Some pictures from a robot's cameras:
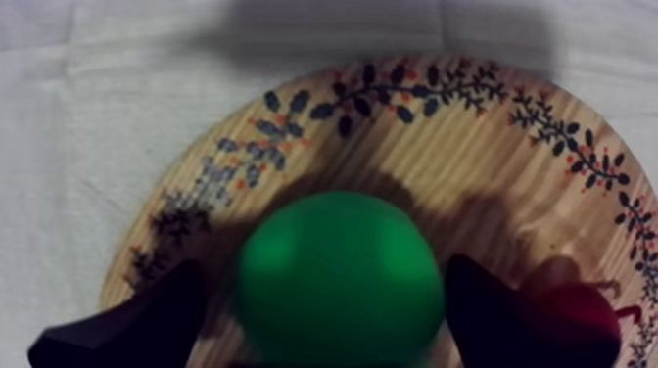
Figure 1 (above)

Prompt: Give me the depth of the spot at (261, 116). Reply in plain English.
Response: Relative to the camera, the spot at (261, 116) sits at a depth of 0.133 m.

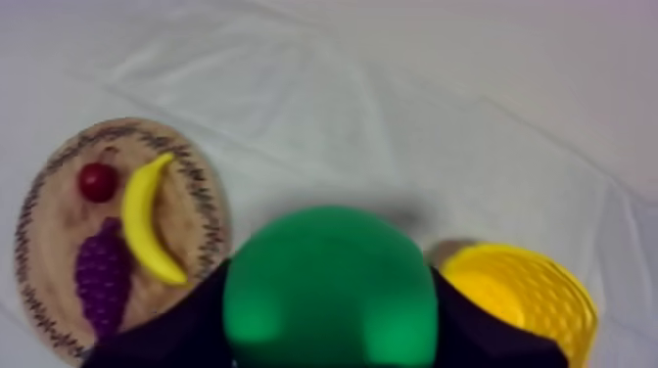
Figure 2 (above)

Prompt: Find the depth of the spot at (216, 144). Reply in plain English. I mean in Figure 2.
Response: In camera coordinates, the spot at (216, 144) has a depth of 0.414 m.

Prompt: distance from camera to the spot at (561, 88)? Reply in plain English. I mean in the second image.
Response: Relative to the camera, the spot at (561, 88) sits at a depth of 0.408 m.

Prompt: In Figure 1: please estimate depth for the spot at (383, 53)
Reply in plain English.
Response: In camera coordinates, the spot at (383, 53) has a depth of 0.139 m.

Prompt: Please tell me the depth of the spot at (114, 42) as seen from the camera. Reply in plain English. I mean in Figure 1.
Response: Judging by eye, the spot at (114, 42) is 0.134 m from the camera.

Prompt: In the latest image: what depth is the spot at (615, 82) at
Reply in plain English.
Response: The distance between the lens and the spot at (615, 82) is 0.378 m.

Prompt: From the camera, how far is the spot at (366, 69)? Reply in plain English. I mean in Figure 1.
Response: From the lens, the spot at (366, 69) is about 0.134 m away.

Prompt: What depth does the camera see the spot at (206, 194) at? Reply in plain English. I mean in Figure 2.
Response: Seen from the camera, the spot at (206, 194) lies at a depth of 0.386 m.

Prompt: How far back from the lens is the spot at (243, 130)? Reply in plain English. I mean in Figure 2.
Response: Seen from the camera, the spot at (243, 130) lies at a depth of 0.420 m.

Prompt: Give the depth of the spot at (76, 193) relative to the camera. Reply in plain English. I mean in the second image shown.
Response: Along the camera's viewing axis, the spot at (76, 193) is 0.389 m out.

